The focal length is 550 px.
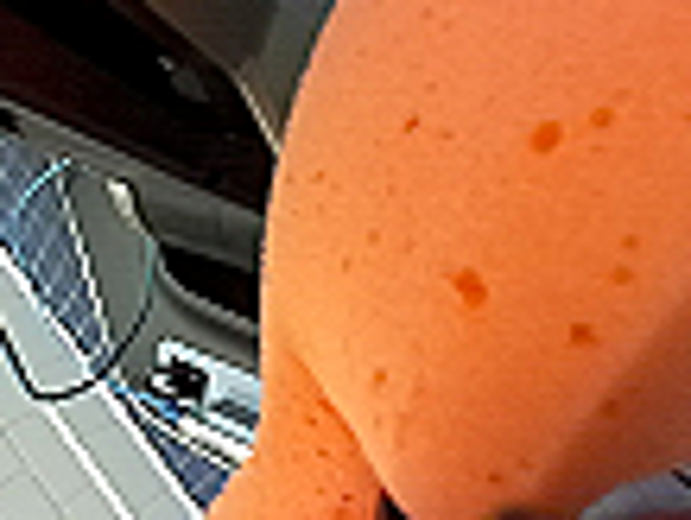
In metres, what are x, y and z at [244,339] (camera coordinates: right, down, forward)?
(-0.077, 0.060, 0.420)

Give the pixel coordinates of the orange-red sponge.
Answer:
[554,218]

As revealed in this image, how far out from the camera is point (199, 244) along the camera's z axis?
0.341 metres

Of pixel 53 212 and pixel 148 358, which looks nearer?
pixel 148 358

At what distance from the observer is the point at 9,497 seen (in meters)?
0.915

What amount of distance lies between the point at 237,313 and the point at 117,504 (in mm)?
800

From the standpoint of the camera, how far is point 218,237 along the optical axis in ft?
1.069

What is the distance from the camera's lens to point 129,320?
0.479 meters

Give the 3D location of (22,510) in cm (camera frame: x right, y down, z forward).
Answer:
(-53.7, 41.6, 91.4)

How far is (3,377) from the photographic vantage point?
100.3 centimetres

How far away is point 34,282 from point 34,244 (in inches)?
3.24

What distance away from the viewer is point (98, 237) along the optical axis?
477 millimetres

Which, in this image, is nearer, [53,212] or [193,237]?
[193,237]

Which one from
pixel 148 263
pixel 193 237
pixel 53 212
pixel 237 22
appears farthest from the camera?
pixel 53 212

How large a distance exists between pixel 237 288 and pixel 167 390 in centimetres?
10.9

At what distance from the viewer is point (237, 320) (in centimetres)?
39.3

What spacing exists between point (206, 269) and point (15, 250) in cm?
76.8

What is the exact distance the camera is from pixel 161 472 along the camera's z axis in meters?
0.948
